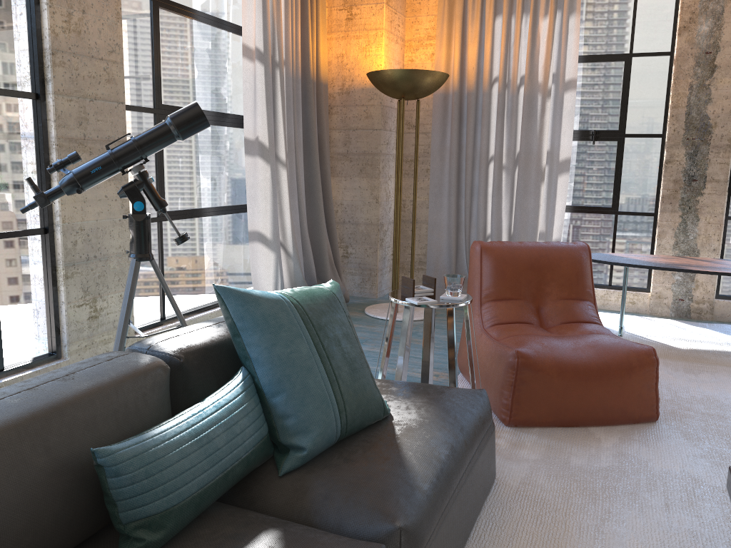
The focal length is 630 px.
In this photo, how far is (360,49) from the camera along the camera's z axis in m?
5.28

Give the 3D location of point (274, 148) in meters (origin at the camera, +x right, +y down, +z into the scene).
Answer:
(-0.63, -0.87, 4.37)

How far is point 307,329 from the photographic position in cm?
175

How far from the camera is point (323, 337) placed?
179 centimetres

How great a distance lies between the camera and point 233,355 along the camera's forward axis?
1766mm

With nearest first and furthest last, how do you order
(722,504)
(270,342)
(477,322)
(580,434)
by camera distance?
(270,342)
(722,504)
(580,434)
(477,322)

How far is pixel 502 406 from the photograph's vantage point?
112 inches

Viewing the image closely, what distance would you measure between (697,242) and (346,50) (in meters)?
3.22

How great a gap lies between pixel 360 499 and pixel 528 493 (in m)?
1.00

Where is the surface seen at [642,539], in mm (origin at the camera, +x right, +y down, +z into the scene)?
(871, 835, 1993)

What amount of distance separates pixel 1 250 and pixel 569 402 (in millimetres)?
2631

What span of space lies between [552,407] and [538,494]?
24.8 inches

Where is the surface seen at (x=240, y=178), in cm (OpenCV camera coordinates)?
(-89, -68, 451)

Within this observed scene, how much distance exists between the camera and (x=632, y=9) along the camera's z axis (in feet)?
16.3

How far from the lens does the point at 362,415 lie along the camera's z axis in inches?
70.9

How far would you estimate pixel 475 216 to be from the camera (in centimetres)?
544

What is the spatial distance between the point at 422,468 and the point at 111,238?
233 cm

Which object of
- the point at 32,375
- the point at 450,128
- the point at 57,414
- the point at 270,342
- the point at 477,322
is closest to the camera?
the point at 57,414

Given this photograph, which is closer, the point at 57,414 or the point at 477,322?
the point at 57,414

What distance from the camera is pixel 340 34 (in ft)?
17.5

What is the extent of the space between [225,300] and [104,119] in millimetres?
1999

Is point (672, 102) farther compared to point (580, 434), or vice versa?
point (672, 102)

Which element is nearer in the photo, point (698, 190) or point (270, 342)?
point (270, 342)
